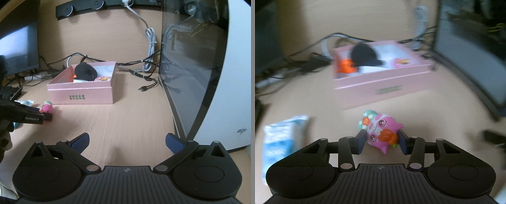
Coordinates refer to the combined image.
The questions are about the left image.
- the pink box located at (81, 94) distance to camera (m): 0.298
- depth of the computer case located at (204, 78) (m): 0.132
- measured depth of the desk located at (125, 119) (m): 0.271
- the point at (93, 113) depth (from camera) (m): 0.290
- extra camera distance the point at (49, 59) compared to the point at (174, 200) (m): 0.484
